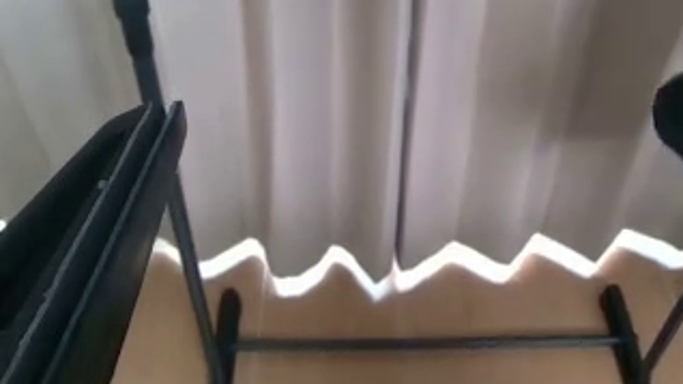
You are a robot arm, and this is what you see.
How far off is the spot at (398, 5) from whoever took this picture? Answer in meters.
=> Approximately 0.943 m
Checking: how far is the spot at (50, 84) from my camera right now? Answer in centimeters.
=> Approximately 113.2 cm
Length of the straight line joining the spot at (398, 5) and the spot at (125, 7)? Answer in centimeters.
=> Approximately 40.4 cm
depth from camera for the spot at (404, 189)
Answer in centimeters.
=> Approximately 122.5 cm
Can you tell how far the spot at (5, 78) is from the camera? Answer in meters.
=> Approximately 1.135 m
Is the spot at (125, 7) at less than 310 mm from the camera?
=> No
